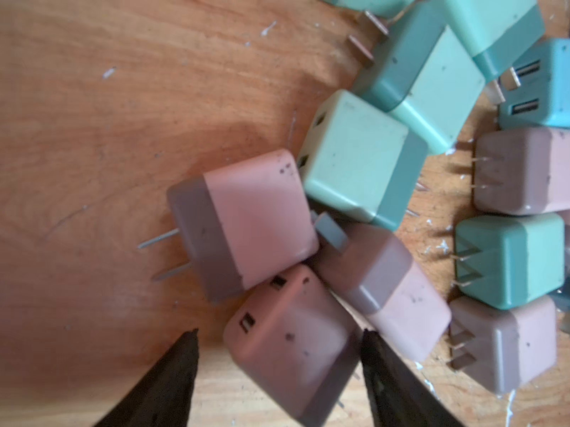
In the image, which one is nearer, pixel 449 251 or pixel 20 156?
pixel 20 156

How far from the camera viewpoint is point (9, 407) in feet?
0.311

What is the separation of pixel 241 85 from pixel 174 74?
29 mm

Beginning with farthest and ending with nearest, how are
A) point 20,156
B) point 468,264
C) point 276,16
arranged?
point 468,264 → point 276,16 → point 20,156

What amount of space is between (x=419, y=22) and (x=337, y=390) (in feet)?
0.487

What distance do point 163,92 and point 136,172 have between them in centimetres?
3.4

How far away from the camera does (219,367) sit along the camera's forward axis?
0.124 m

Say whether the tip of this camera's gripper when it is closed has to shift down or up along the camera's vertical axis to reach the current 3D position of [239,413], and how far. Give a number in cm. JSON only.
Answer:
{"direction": "down", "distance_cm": 5.1}

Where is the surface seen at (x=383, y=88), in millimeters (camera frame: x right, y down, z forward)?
(42, -50, 102)

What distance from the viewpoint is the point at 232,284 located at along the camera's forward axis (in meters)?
0.091

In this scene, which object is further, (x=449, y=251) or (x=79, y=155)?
(x=449, y=251)

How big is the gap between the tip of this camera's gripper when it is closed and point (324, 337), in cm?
1.9

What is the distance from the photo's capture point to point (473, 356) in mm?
152

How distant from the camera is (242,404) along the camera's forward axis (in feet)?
0.422

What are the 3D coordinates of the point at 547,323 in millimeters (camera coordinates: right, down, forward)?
(155, 61, 149)

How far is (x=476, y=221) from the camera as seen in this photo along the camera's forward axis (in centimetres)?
14.8

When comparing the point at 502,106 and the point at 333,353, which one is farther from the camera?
the point at 502,106

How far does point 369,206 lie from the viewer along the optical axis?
104 millimetres

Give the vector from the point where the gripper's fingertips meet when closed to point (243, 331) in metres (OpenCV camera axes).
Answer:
(-0.014, -0.004, 0.000)

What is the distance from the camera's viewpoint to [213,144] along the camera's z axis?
0.345 ft

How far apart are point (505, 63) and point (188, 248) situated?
166 mm

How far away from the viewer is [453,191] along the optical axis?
15.2 cm

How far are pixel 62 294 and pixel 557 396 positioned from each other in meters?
0.336

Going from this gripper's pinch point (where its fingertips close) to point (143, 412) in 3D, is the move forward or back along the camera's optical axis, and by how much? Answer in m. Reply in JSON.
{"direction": "back", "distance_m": 0.037}

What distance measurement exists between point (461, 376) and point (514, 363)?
0.124 feet

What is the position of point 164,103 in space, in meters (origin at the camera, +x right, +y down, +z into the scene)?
(-0.051, -0.044, 0.099)

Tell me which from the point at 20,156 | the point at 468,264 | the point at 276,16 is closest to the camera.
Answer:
the point at 20,156
